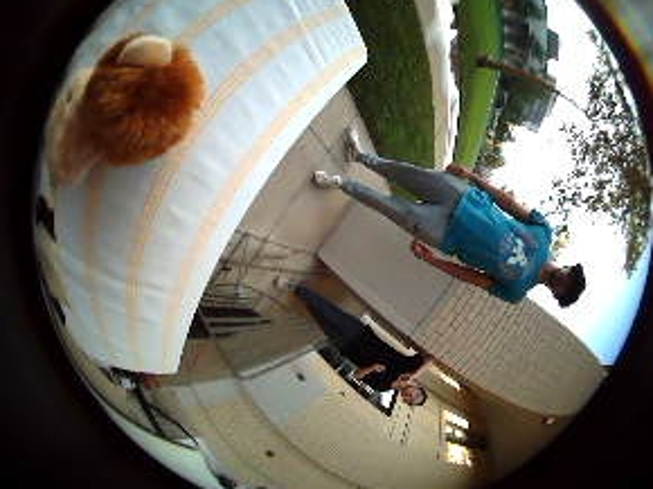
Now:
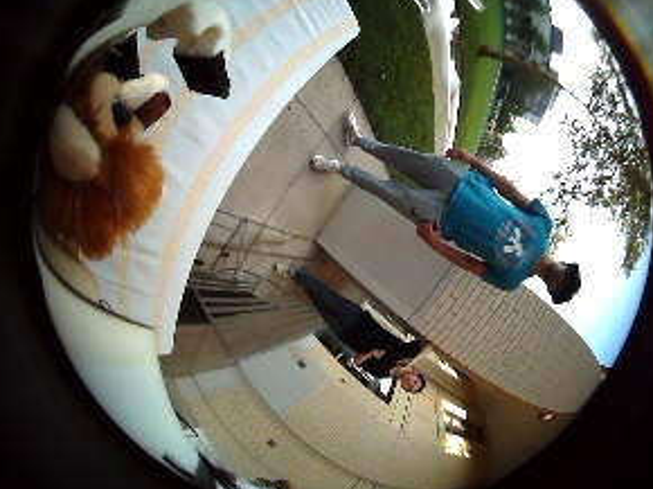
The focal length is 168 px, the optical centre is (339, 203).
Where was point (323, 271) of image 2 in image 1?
[323, 285]
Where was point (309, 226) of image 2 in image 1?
[310, 241]
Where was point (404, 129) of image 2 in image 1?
[404, 143]
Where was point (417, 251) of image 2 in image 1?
[419, 266]
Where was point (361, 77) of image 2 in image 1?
[363, 94]
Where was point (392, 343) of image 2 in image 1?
[394, 357]
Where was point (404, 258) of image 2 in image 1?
[405, 273]
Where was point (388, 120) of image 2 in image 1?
[389, 135]
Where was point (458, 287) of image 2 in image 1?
[460, 301]
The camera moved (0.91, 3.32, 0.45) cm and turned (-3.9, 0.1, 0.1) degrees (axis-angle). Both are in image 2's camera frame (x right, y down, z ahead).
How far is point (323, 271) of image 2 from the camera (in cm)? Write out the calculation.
In image 1: (323, 285)
Lens distortion: small
With the camera's turn undone = (323, 285) rotated by (3.9, -0.1, -0.1) degrees = (323, 271)
Parallax in x = 323 - 323 = 0 px, too small to triangulate
Depth ~ 222.3 cm
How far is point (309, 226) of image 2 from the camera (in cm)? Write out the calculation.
In image 1: (310, 241)
Lens distortion: small
With the camera's turn undone = (310, 241) rotated by (3.9, -0.1, -0.1) degrees = (310, 229)
Parallax in y = 229 - 226 = 3 px, too small to triangulate
Depth ~ 153.2 cm
